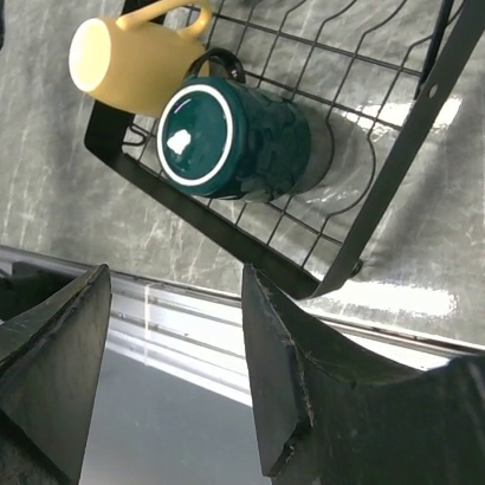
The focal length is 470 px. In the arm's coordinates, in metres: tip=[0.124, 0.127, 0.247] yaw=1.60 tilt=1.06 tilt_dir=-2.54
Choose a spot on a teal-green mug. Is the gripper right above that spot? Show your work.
Teal-green mug: at (234, 140)
Spot straight below the gripper: (426, 234)
Gap right in the picture ≈ -0.082 m
Gap up in the picture ≈ 0.062 m
Picture right, in the arm's axes = (cos(yaw), sin(yaw)) = (cos(1.60), sin(1.60)) = (-0.029, 1.000)
Picture up, in the arm's axes = (-sin(yaw), cos(yaw)) = (-1.000, -0.029)
Move = gap right · picture right + gap up · picture up = -0.082 · (-0.029, 1.000) + 0.062 · (-1.000, -0.029) = (-0.060, -0.084) m
New position = tip + move = (0.124, 0.127) + (-0.060, -0.084) = (0.064, 0.043) m
Distance to move = √((-0.060)² + (-0.084)²) = 0.103 m
Lined up (within 0.02 m)? 0.103 ≥ 0.02, so no
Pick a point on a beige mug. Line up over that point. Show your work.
Beige mug: at (129, 62)
Spot straight below the gripper: (426, 234)
Gap right in the picture ≈ -0.186 m
Gap up in the picture ≈ 0.131 m
Picture right, in the arm's axes = (cos(yaw), sin(yaw)) = (cos(1.60), sin(1.60)) = (-0.029, 1.000)
Picture up, in the arm's axes = (-sin(yaw), cos(yaw)) = (-1.000, -0.029)
Move = gap right · picture right + gap up · picture up = -0.186 · (-0.029, 1.000) + 0.131 · (-1.000, -0.029) = (-0.126, -0.190) m
New position = tip + move = (0.124, 0.127) + (-0.126, -0.190) = (-0.002, -0.063) m
Distance to move = √((-0.126)² + (-0.190)²) = 0.228 m
Already lined up (within 0.02 m)? 0.228 ≥ 0.02, so no
